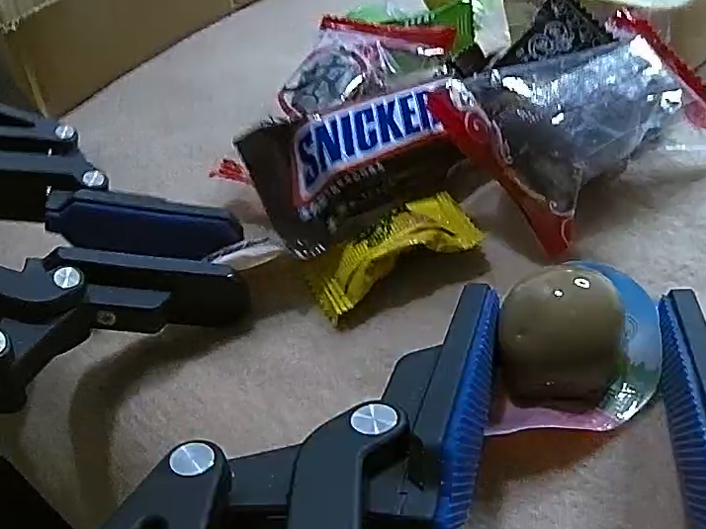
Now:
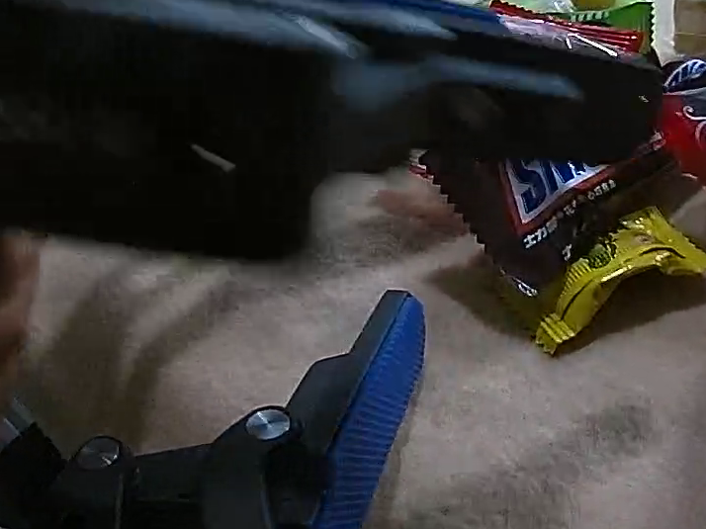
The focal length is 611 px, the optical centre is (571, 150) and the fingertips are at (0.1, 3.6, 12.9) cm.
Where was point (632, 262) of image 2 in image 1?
[401, 240]
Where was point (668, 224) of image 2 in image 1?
[455, 207]
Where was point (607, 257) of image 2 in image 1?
[383, 237]
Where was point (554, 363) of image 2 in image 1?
[340, 335]
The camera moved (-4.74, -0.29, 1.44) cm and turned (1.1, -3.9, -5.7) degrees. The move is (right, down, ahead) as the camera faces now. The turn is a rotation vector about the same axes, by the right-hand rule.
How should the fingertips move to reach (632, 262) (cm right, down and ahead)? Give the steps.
Same point in image 1: (401, 240)
Lens distortion: small
With the camera's turn undone = (401, 240) rotated by (-1.1, 3.9, 5.7) degrees = (436, 235)
Shift in x = 436 − 632 = -196 px
Pixels from centre = 436 − 571 = -135 px
Depth = (focal length × move right − pixels from centre × move ahead) / shift = (611 × (-4.74) − (-135) × 1.44) / (-196) = (-2896.14 − (-194.4)) / (-196) = -2701.74 / (-196) = 13.8 cm
Right of the camera = (x − centre x) × depth / focal length = (632 − 571) × 13.8 / 611 = 1.4 cm
Down from the camera = (y − centre y) × depth / focal length = (262 − 150) × 13.8 / 611 = 2.5 cm
From the fingertips = (right, down, depth) − fingertips = (1.4, 2.5, 13.8) − (0.1, 3.6, 12.9) = (1.3, -1.1, 0.9) cm
Between the fingers? maybe
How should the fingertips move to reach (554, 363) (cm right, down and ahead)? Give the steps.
Same point in image 1: (340, 335)
Lens distortion: too large to triangulate
Depth ≈ 12.3 cm
Right of the camera ≈ -0.4 cm
Down from the camera ≈ 4.5 cm
From the fingertips = (right, down, depth) − fingertips = (-0.4, 4.5, 12.3) − (0.1, 3.6, 12.9) = (-0.5, 0.9, -0.6) cm
Between the fingers? yes
